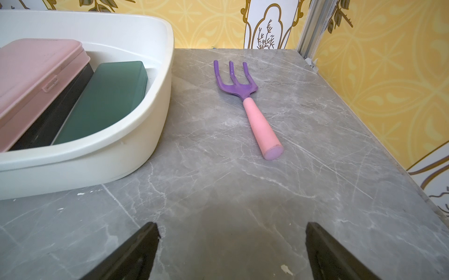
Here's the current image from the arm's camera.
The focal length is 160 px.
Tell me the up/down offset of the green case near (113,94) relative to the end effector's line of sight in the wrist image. Up 44 mm.
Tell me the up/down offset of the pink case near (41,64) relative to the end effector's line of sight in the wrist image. Up 79 mm.
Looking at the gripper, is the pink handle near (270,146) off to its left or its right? Right.
